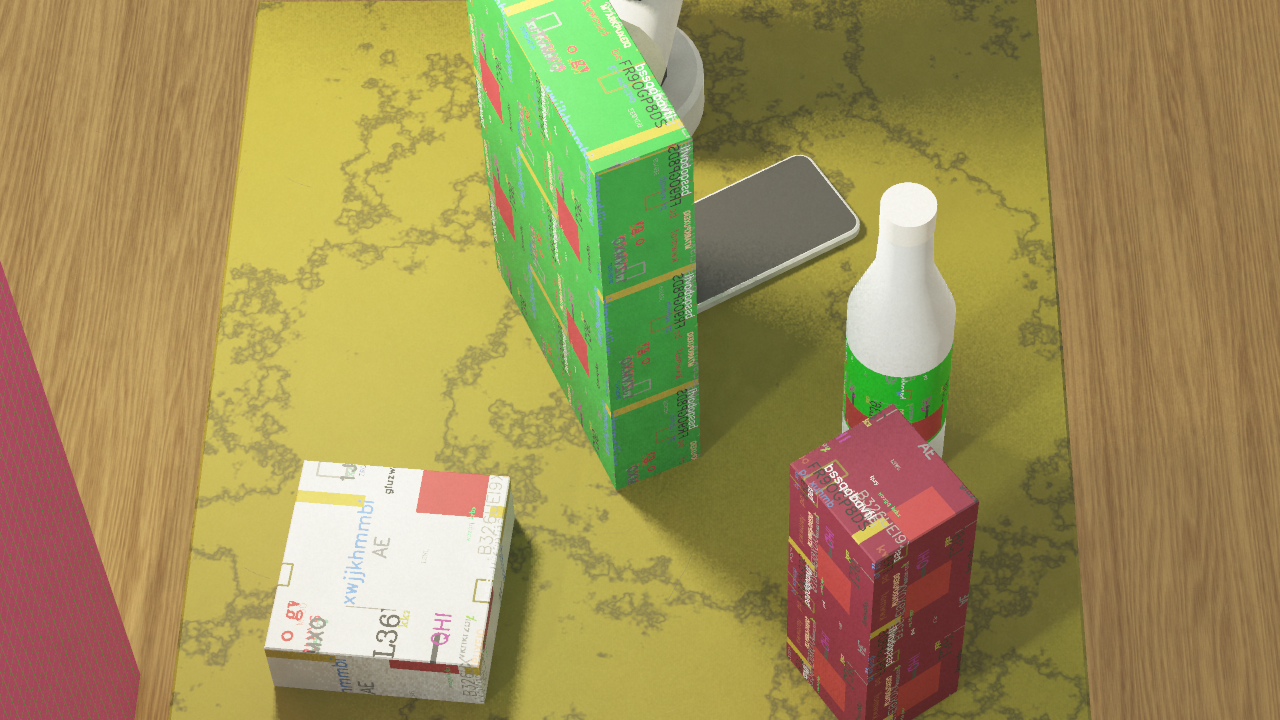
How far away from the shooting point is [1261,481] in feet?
9.340

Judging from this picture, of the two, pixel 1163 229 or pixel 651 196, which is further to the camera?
pixel 1163 229

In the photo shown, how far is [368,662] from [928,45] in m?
0.583

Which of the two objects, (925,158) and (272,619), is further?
(925,158)

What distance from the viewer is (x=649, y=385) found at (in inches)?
66.31

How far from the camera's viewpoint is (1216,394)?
2.906m

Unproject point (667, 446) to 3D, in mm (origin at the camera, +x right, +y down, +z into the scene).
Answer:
(16, 50, 1742)

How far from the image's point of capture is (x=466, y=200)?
188.5cm

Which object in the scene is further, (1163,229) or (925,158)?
(1163,229)

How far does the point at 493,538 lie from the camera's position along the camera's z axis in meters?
1.687

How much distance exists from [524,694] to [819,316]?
312 millimetres

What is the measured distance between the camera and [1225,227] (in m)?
3.024

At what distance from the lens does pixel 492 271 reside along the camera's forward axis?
1851 mm

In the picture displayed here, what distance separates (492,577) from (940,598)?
0.860 feet

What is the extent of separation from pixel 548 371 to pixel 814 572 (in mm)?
293

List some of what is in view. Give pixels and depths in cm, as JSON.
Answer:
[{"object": "box", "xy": [878, 570], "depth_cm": 149.8}]

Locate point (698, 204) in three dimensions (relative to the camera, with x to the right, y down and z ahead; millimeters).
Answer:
(37, -97, 1867)

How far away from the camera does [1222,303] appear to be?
2.969m
